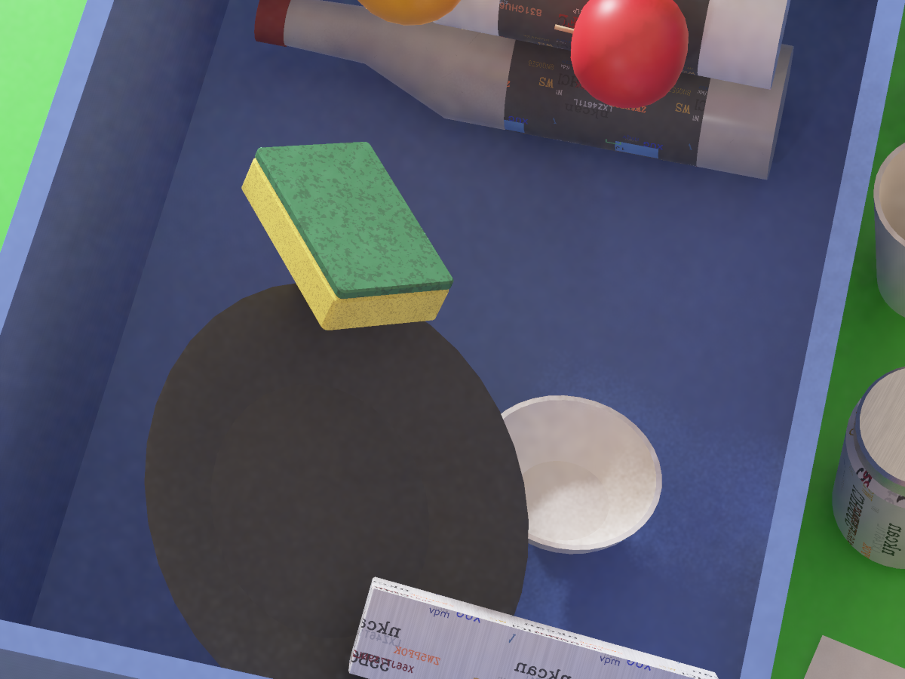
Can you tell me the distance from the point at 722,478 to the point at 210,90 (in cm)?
37.9

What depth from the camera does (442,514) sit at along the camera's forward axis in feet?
4.922

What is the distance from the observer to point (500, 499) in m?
1.507

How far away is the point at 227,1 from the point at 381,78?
10.5 centimetres

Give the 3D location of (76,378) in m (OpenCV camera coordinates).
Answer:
(-0.199, 0.021, 1.559)

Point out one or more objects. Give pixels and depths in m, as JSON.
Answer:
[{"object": "plate", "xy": [325, 483], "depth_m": 1.467}, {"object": "bowl", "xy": [582, 473], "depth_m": 1.567}]

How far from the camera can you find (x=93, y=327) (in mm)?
1573

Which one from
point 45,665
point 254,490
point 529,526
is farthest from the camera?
point 529,526

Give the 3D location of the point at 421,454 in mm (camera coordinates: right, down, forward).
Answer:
(-16, 59, 1503)

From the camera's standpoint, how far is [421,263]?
1.460m

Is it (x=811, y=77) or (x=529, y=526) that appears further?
(x=811, y=77)

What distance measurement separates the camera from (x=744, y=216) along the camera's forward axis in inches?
65.59

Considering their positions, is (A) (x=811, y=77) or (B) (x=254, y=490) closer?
(B) (x=254, y=490)

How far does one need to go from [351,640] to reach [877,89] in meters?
0.374

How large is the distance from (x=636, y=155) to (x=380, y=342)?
26.2 centimetres

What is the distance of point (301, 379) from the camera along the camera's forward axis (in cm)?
147.2

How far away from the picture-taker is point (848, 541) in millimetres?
1572

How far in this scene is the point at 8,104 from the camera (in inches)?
67.49
